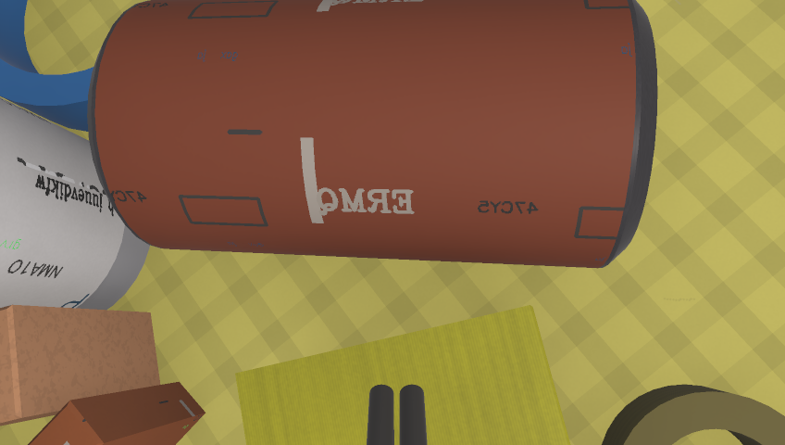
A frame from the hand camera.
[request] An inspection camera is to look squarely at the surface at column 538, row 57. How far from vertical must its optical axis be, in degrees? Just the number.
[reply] 6
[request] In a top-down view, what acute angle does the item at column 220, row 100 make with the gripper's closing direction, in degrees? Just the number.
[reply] 4
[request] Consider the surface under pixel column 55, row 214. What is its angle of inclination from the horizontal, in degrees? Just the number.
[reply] 90
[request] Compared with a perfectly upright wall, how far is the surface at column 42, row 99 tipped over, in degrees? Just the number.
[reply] 90
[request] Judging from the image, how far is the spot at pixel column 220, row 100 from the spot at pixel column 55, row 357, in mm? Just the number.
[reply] 75
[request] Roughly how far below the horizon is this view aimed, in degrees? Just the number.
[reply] 76
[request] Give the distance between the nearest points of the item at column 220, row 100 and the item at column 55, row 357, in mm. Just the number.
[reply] 25
